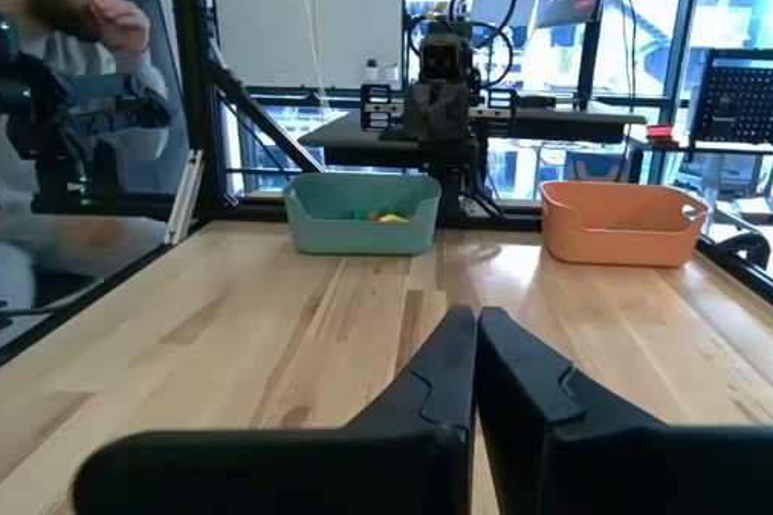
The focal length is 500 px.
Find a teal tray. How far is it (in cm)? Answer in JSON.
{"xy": [324, 196], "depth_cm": 72.4}
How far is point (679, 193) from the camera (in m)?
0.704
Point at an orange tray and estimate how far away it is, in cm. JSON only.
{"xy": [596, 239], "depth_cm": 62.0}
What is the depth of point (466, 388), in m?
0.069
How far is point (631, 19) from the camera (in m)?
3.397
